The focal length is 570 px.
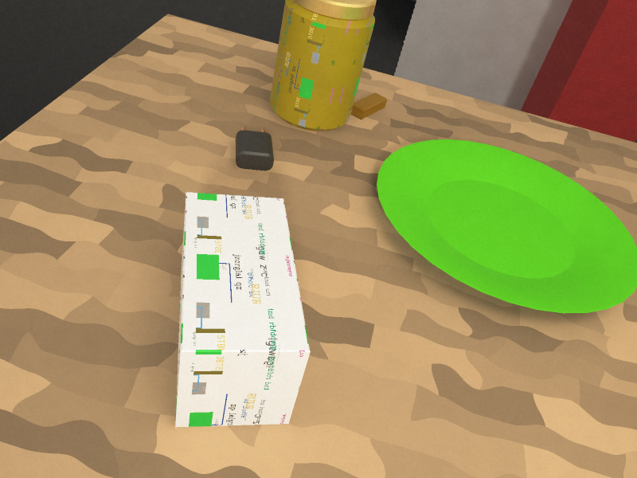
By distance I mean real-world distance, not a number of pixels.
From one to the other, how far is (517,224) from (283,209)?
261mm

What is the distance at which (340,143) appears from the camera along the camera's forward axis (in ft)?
1.92

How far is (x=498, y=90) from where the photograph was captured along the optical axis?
2.34 meters

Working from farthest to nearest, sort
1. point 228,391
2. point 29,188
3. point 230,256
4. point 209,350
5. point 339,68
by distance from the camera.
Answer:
point 339,68 > point 29,188 > point 230,256 > point 228,391 > point 209,350

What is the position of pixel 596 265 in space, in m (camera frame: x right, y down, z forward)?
(0.241, 0.023, 0.492)

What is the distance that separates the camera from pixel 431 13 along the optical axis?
2.21 meters

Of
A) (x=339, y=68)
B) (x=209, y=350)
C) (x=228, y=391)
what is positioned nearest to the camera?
(x=209, y=350)

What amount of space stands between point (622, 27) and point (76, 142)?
58.65 inches

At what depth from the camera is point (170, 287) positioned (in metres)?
0.39

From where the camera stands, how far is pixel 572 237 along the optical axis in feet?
1.73

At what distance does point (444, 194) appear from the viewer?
541 millimetres

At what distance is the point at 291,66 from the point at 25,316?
333 mm

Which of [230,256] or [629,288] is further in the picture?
[629,288]

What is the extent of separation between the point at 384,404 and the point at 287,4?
37.7 centimetres

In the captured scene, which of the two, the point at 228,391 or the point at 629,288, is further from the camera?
the point at 629,288

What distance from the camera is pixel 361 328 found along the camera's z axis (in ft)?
1.30

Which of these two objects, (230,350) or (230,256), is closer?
(230,350)

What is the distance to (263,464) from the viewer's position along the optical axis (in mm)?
308

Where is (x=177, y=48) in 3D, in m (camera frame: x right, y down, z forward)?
(-0.167, -0.226, 0.675)

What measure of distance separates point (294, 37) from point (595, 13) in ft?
4.34

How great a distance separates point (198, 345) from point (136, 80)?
0.41 m

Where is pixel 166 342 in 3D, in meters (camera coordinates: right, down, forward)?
(-0.095, 0.065, 0.355)

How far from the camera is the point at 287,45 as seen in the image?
0.55 metres
